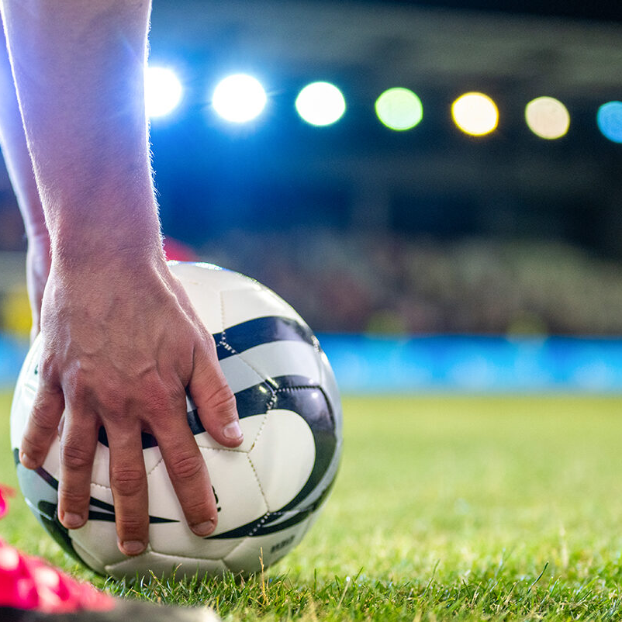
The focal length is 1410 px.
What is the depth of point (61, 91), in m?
0.781
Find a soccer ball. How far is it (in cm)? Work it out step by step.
Location: (239, 475)
Edges: (93, 568), (319, 345)
Size in the image = sqrt((319 - 93)^2 + (568 - 345)^2) = 317 px
Physical size ≈ 21.3 cm
Depth = focal length * physical size / size in the image = 1410 * 21.3 / 317 = 94.7 cm
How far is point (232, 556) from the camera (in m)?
0.943
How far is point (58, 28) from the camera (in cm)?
77.6
